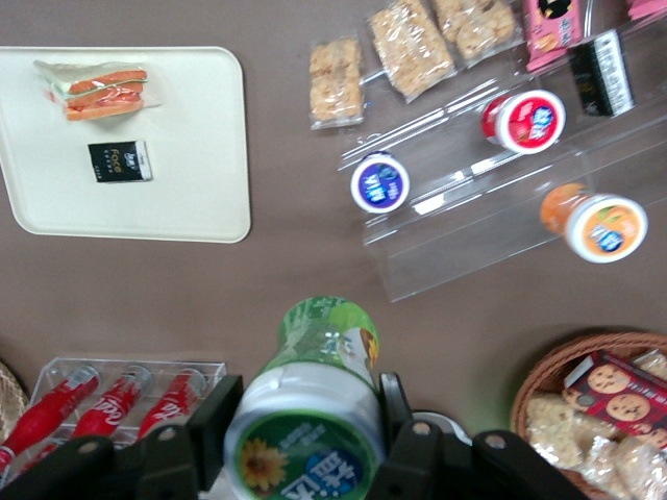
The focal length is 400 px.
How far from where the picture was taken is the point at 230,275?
626 millimetres

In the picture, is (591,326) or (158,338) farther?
(158,338)

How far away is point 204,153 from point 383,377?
0.510 m

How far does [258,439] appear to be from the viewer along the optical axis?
12.3 cm

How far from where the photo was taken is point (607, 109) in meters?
0.377

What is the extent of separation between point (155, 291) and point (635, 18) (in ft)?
2.378

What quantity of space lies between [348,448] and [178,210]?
548 mm

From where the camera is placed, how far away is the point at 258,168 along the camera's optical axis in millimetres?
569

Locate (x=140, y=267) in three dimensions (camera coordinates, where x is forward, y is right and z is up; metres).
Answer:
(0.638, -0.316, -0.026)

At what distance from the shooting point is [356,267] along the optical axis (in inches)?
23.64

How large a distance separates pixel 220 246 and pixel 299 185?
157 mm

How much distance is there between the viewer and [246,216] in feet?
1.933

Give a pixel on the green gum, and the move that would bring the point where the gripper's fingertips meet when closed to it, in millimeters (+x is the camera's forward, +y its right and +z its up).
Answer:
(318, 402), offset (-35, 4, 8)

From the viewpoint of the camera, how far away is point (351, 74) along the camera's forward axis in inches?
18.90

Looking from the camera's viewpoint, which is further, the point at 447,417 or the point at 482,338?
the point at 447,417

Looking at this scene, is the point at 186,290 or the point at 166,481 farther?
the point at 186,290

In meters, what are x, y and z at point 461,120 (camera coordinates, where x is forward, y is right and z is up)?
(0.517, 0.159, 0.169)

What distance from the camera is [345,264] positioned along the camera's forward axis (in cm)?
60.1
